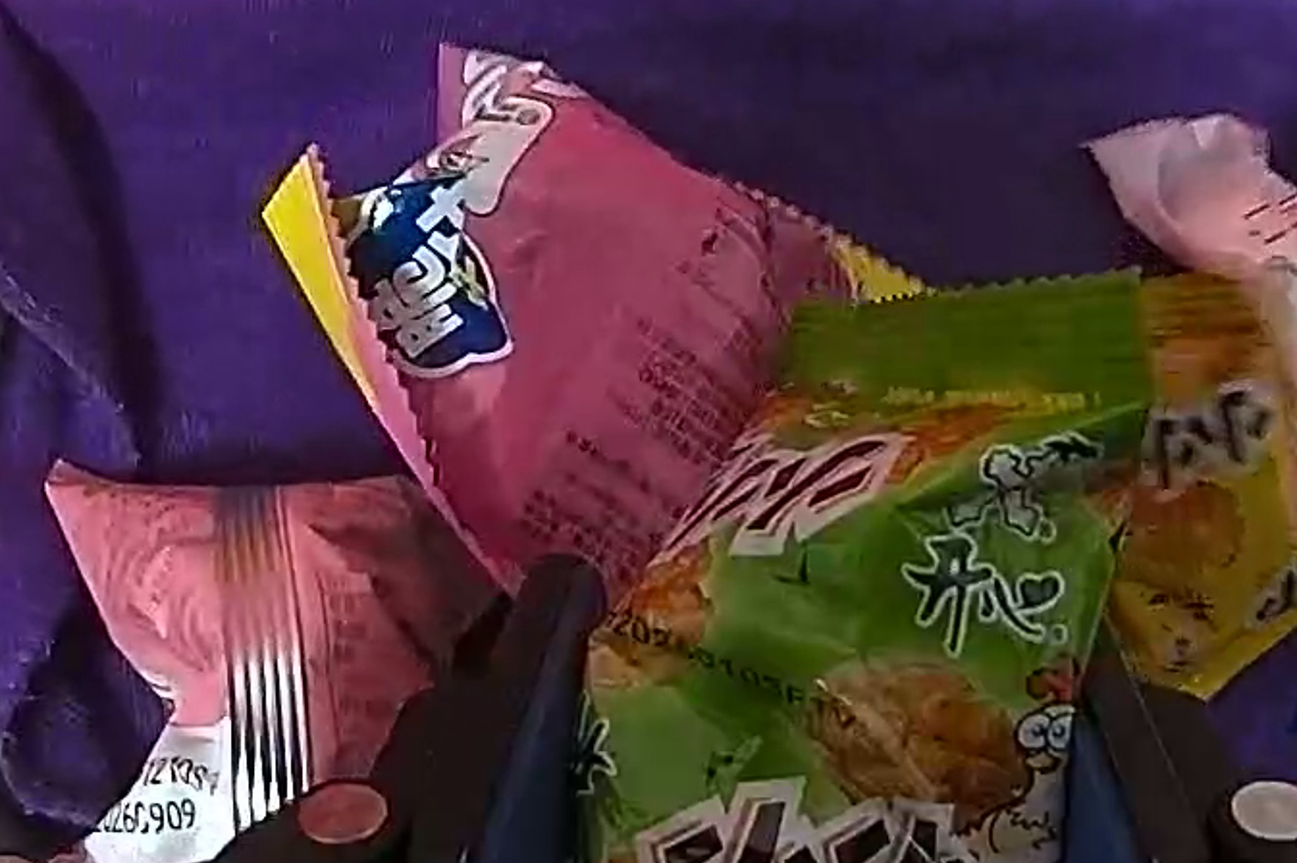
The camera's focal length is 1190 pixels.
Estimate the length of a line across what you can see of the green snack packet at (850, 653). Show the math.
Real span ≈ 4.3 cm
Edge pixels: (599, 627), (1078, 678)
Span in the image = sqrt((1078 - 599)^2 + (678 - 627)^2) = 482 px
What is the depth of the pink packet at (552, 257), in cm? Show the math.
Real span ≈ 5.0 cm
Edge pixels: (405, 458), (641, 137)
Span in the image = sqrt((641 - 405)^2 + (458 - 137)^2) = 398 px
Depth = focal length * real span / span in the image = 1190 * 5.0 / 398 = 14.9 cm
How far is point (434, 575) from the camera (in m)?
0.145
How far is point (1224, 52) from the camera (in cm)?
27.3
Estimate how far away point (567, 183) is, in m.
0.145
